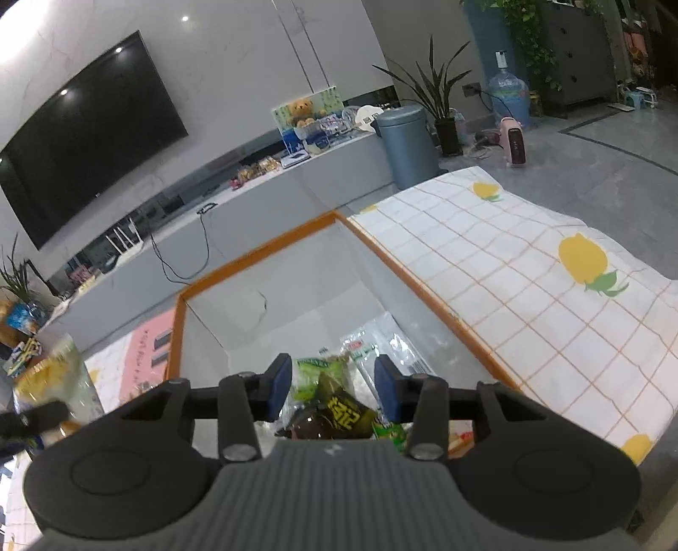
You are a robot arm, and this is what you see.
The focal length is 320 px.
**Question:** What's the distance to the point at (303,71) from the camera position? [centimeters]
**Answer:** 139 cm.

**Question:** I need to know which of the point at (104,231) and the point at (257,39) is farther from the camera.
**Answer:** The point at (104,231).

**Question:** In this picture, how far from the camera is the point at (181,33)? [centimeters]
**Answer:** 107 cm.

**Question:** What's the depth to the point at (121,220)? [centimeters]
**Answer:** 147 cm.

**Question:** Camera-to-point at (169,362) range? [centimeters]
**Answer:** 23 cm.

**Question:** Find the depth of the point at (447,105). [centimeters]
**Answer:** 151 cm.

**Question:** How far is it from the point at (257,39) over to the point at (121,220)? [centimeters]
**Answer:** 122 cm.

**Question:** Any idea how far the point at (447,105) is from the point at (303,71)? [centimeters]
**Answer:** 82 cm.

